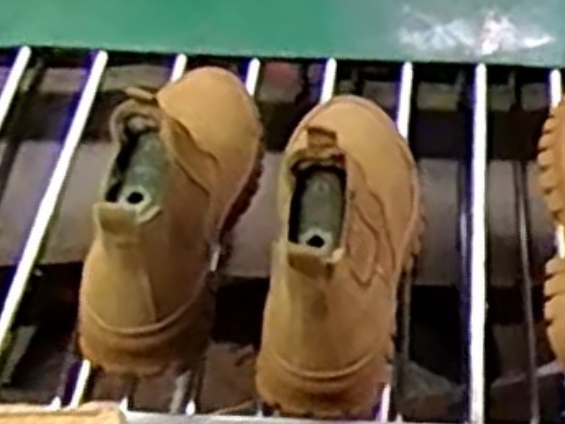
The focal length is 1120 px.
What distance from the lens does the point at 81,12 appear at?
113.6 centimetres

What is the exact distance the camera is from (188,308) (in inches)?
31.29

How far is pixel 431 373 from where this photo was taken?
4.178 feet

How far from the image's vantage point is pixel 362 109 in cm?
87.7

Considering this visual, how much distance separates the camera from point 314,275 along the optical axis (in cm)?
68.4

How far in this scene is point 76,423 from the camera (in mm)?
726

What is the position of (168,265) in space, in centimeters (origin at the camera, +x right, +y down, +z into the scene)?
(-7.9, 3.8, 79.6)

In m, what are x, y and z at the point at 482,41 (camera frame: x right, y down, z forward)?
(0.182, -0.155, 1.020)

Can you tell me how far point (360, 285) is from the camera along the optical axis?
729 millimetres

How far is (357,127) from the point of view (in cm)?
86.9

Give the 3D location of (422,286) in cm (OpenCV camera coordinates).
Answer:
(15.6, 8.3, 124.1)

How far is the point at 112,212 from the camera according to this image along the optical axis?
2.304 feet
